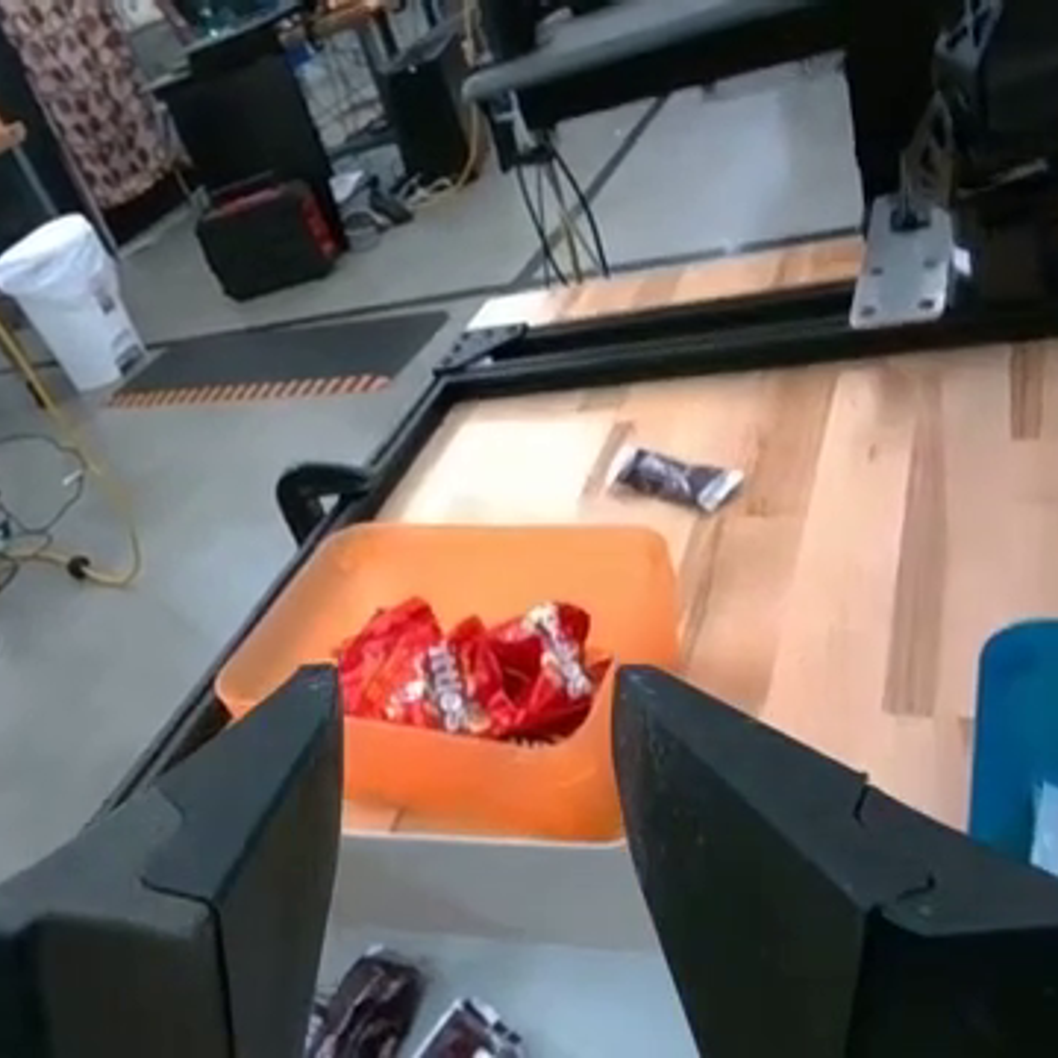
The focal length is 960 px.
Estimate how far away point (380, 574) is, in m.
0.50
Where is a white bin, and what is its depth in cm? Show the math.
Location: (54, 274)
Endpoints: (29, 237), (125, 359)
Size in pixels = sqrt((125 - 29)^2 + (359 - 237)^2) = 155 px
True size: about 61.2 cm
Depth = focal length * true size / size in pixels = 960 * 61.2 / 155 = 379.0 cm
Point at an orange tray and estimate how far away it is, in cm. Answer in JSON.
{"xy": [524, 792], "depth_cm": 35.0}
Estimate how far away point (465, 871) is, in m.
0.33
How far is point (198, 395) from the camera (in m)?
3.63
